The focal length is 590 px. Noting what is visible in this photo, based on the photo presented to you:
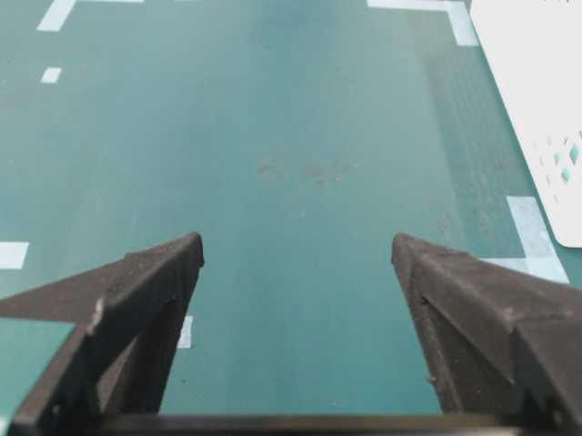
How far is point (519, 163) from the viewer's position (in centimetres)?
38.4

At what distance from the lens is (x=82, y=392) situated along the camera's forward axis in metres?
0.088

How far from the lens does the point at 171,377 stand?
27.2cm

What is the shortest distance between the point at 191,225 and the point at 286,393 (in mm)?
114

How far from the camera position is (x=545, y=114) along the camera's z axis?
35.4 cm

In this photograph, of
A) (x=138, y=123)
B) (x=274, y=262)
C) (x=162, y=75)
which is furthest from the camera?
(x=162, y=75)

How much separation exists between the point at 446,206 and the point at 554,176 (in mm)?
63

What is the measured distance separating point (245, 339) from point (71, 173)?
0.157 metres

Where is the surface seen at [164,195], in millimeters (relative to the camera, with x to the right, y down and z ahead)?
(-73, -18, 349)

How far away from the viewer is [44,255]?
1.033 ft

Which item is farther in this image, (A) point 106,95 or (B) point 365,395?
(A) point 106,95

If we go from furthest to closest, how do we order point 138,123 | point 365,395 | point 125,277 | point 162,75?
point 162,75 → point 138,123 → point 365,395 → point 125,277

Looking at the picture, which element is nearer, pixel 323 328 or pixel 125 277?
pixel 125 277

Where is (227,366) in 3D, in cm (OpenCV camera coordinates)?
(-2.8, 6.6, 27.7)

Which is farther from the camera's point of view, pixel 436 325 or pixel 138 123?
pixel 138 123

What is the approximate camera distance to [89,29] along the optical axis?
46.8 centimetres

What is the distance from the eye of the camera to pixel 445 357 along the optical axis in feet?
0.407

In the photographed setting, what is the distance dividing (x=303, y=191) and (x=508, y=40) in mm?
191

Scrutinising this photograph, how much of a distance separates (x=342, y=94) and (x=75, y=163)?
0.190 m

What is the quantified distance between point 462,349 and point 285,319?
176 millimetres

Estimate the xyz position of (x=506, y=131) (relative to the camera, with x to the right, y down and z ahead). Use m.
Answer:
(0.150, -0.066, 0.406)

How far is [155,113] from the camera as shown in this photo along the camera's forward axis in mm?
401

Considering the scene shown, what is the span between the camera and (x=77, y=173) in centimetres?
35.8
